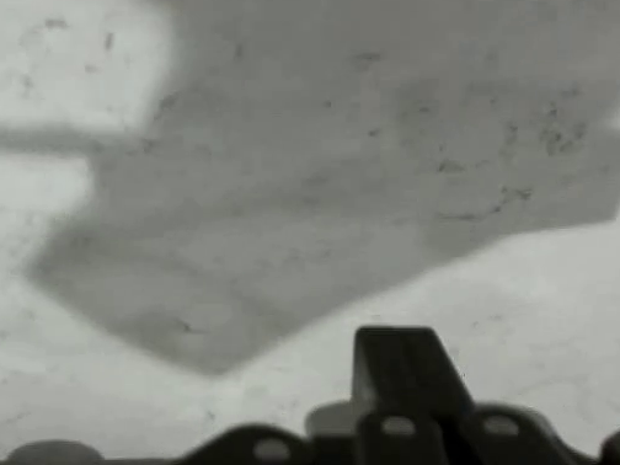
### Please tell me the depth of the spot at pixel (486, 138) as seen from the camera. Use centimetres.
22.3 cm.

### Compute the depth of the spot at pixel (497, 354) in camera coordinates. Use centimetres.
29.5 cm.

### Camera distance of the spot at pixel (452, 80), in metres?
0.209 m.

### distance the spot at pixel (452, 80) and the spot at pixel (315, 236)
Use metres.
0.056 m.

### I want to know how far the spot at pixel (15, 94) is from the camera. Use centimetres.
19.1 cm.

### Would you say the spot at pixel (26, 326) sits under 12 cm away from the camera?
No.

